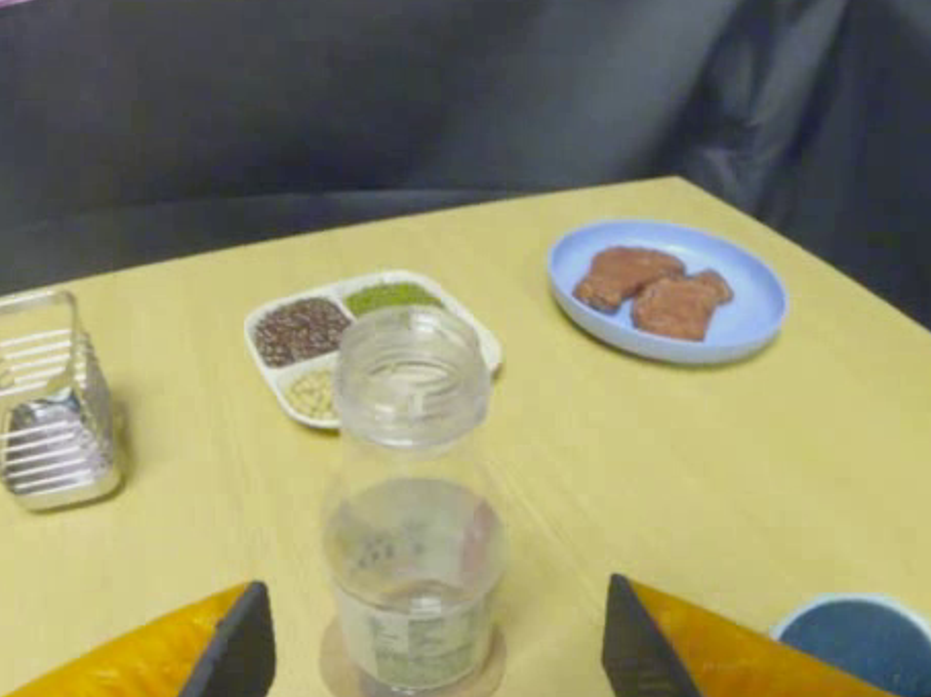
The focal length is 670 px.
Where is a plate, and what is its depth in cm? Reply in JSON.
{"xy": [745, 320], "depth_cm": 47.9}
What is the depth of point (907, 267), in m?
0.889
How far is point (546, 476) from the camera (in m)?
0.355
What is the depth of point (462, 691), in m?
0.235
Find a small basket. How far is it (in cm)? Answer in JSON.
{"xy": [44, 429], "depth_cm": 28.0}
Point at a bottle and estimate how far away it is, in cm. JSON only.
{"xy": [409, 515], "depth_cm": 16.7}
